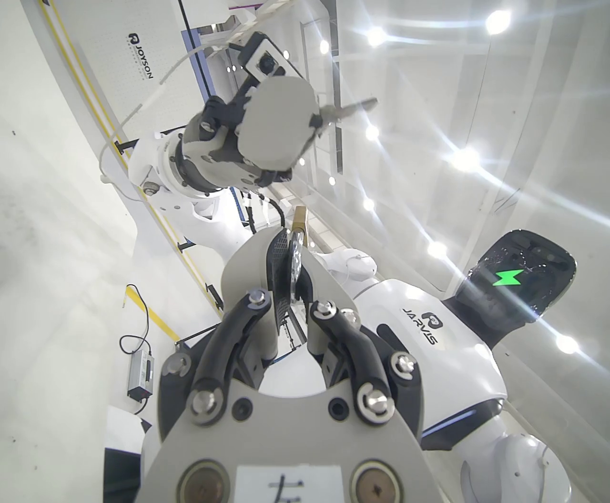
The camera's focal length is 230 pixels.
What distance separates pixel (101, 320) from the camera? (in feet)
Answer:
1.0 ft
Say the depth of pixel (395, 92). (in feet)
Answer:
11.5 ft
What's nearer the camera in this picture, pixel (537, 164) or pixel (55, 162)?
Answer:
pixel (55, 162)
